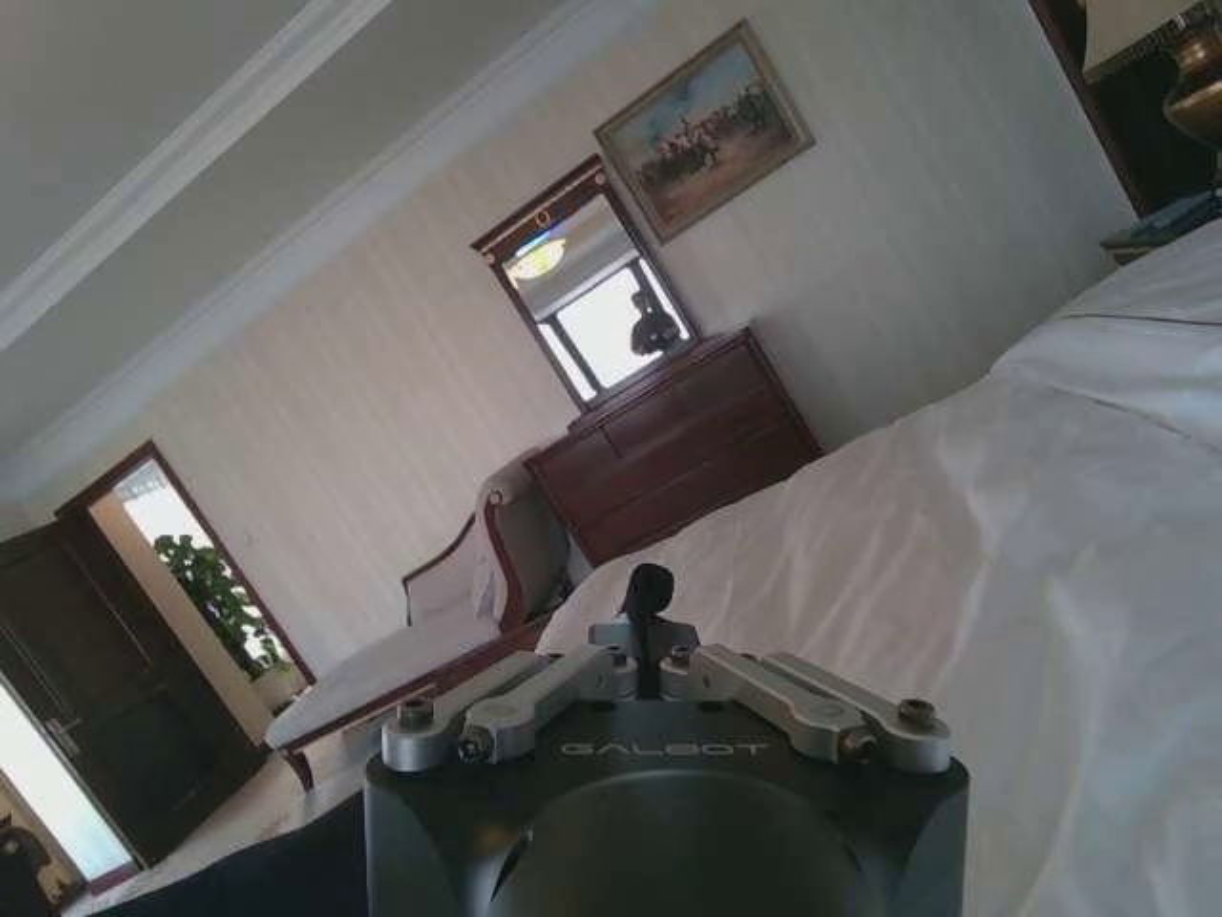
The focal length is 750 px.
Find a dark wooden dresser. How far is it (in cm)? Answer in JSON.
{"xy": [707, 430], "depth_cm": 319.4}
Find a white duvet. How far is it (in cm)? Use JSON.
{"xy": [1003, 558], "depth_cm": 82.5}
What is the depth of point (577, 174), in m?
3.450
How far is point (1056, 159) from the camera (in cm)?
310.8
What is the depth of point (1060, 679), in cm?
63.1
